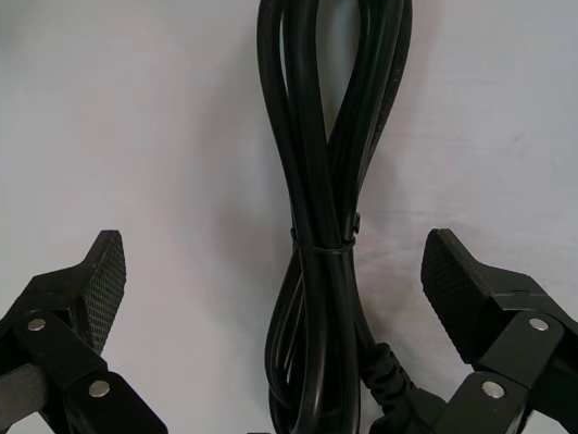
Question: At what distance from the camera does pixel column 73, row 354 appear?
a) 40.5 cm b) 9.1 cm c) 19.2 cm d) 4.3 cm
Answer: b

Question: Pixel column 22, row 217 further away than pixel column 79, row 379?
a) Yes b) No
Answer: a

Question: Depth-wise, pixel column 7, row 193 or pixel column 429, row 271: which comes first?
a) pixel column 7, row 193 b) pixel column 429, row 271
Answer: b

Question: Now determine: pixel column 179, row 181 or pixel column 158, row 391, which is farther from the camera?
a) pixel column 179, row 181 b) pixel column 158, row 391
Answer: b

